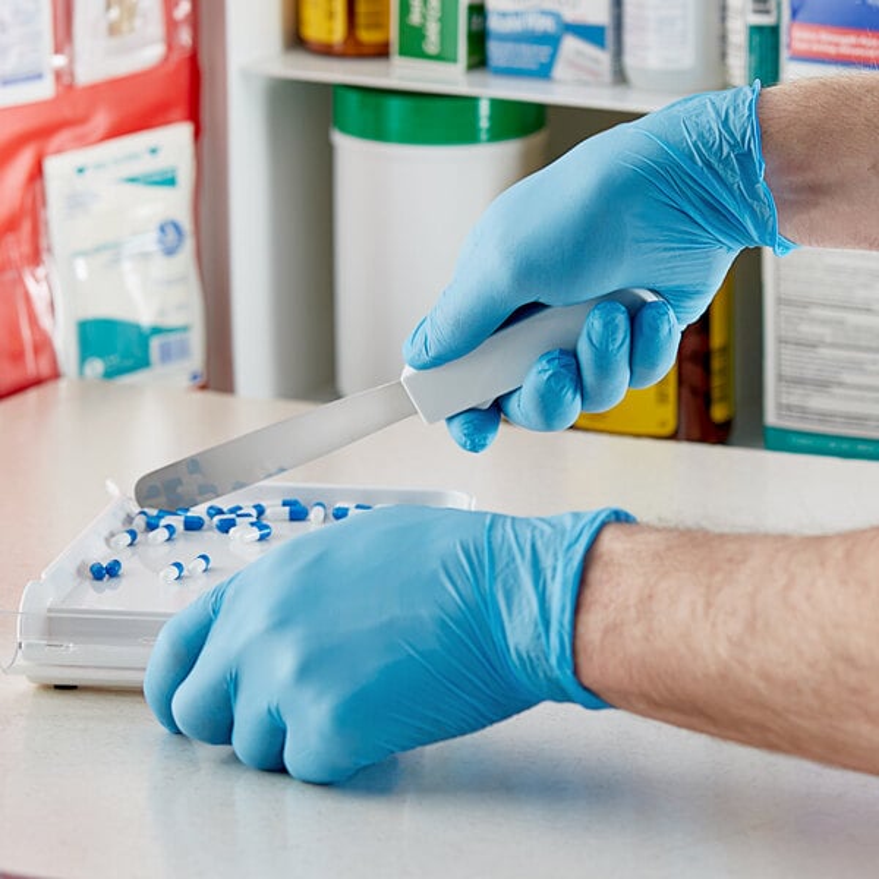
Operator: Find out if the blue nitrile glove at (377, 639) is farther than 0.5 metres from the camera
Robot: yes
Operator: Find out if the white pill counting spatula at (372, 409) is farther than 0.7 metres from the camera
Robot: yes
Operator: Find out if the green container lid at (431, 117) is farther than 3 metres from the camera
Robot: no
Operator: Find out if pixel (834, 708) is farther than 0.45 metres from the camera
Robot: yes
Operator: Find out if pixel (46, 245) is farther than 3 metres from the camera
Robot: no
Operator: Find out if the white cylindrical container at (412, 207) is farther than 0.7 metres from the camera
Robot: yes
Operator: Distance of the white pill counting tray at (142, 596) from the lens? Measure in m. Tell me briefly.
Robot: About 1.043 metres.
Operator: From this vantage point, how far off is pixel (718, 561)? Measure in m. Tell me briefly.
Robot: 0.933 metres, roughly.
